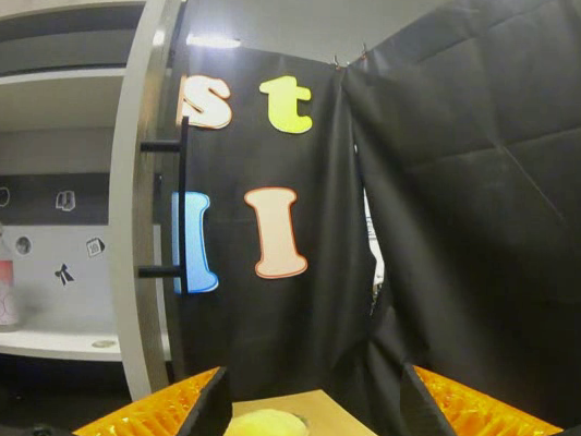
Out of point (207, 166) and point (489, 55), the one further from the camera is point (207, 166).
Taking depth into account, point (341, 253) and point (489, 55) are 798 mm apart.
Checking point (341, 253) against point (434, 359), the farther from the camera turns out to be point (341, 253).
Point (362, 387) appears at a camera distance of 999 mm.
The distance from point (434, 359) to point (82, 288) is 887 mm.
